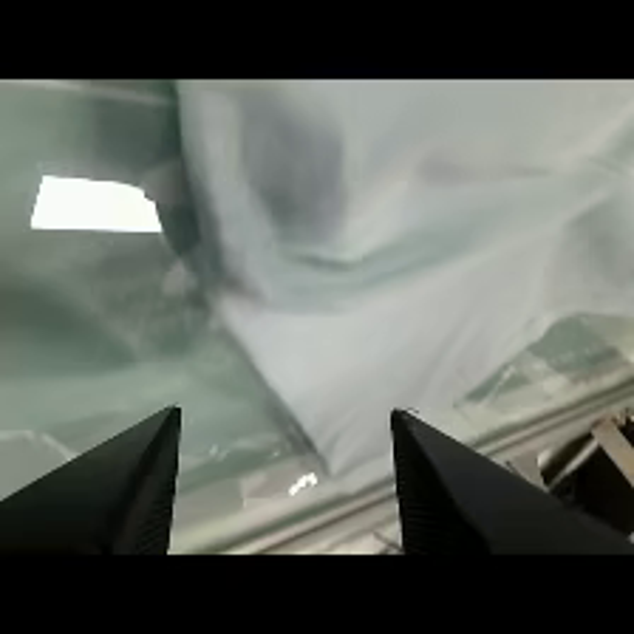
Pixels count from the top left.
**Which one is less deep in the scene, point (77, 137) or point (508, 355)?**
Point (77, 137).

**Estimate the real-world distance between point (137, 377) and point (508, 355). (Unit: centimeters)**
22.5 cm.

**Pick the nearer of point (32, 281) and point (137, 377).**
Point (32, 281).

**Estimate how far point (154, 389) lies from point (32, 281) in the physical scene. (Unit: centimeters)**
5.9 cm.

